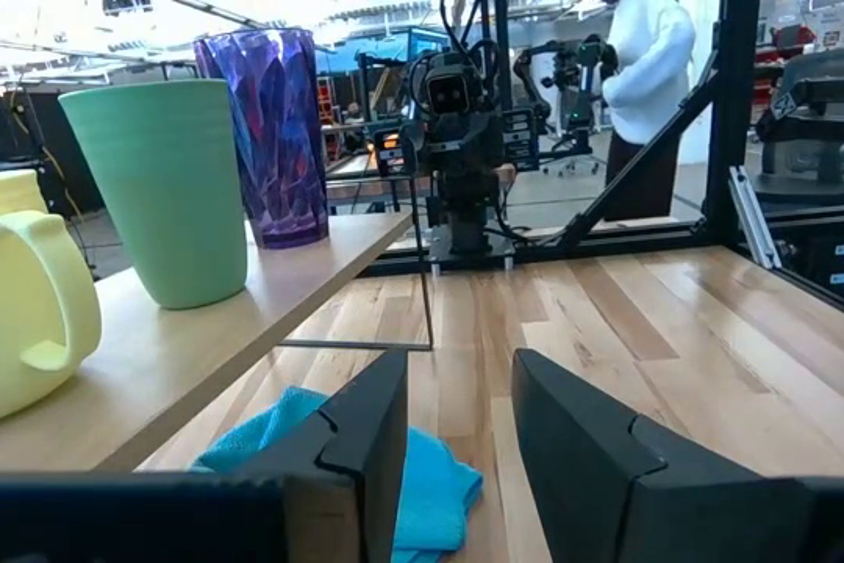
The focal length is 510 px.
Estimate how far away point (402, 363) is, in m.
0.097
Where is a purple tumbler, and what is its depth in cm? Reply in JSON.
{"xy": [260, 60], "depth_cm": 36.6}
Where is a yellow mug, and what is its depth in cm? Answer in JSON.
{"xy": [7, 291], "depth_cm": 18.4}
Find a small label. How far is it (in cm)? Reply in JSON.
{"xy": [841, 279], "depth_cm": 72.2}
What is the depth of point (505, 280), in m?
0.709
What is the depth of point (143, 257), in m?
0.286
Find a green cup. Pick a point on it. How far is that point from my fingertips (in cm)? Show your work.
Where the fingertips would meet: pixel (469, 374), depth ≈ 11.0 cm
Green cup: pixel (153, 127), depth ≈ 25.4 cm
Ahead = object depth − fingertip depth = 25.4 − 11.0 = 14.4 cm
Right of the fingertips ≈ -14.6 cm
Down from the fingertips ≈ -9.9 cm
Total distance = √(ahead² + right² + down²) = √(14.4² + (-14.6)² + (-9.9)²) = 22.8 cm
